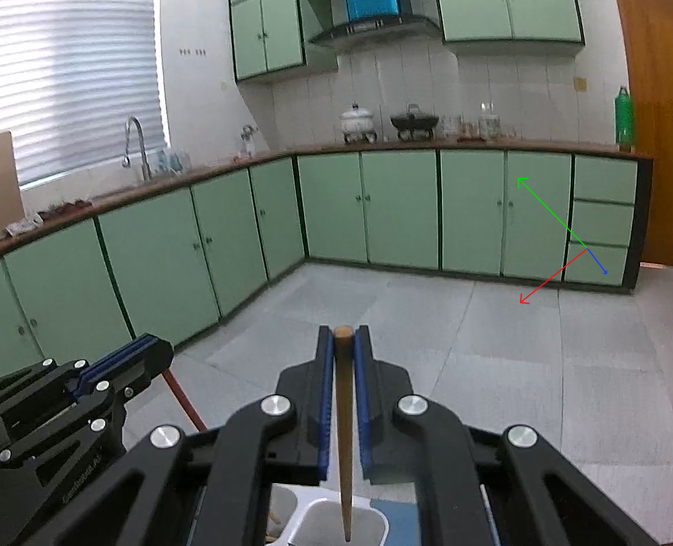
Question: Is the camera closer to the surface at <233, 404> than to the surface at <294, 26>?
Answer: Yes

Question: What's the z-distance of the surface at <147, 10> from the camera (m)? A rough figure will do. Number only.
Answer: 1.5

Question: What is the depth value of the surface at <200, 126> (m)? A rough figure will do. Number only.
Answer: 2.1

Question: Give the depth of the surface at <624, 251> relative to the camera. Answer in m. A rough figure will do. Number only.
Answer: 1.4

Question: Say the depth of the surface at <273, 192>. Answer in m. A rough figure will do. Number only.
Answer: 2.1

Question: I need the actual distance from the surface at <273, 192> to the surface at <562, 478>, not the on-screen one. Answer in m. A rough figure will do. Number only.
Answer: 2.2

